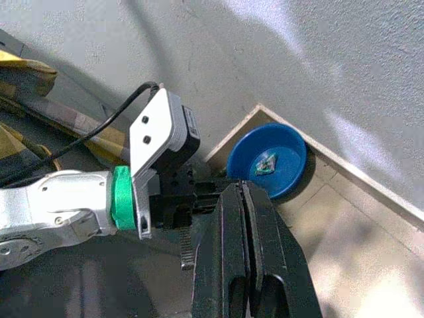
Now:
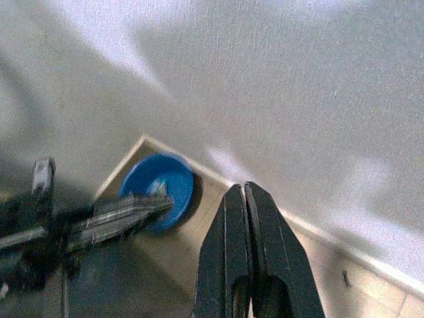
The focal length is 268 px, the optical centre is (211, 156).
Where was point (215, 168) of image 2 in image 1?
[333, 147]
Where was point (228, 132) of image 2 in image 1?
[363, 100]
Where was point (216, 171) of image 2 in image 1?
[333, 151]
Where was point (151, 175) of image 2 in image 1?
[261, 146]
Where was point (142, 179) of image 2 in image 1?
[251, 149]
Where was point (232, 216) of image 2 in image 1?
on the gripper
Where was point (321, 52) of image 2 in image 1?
out of view
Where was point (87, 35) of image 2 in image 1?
out of view
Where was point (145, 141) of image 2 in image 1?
[259, 111]
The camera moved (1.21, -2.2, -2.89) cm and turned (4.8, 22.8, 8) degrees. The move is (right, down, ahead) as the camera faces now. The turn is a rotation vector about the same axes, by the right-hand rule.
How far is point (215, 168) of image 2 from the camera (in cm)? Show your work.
In image 1: (333, 147)
Lens distortion: small
With the camera's turn undone = (333, 147) rotated by (-4.8, -22.8, -8) degrees = (218, 161)
Disparity in y = 161 - 168 = -7 px, too small to triangulate
Estimated depth ≈ 76.6 cm
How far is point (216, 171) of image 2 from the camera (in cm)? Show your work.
In image 1: (333, 151)
Lens distortion: small
With the camera's turn undone = (333, 151) rotated by (-4.8, -22.8, -8) degrees = (219, 165)
Disparity in y = 165 - 171 = -6 px, too small to triangulate
Estimated depth ≈ 79.0 cm
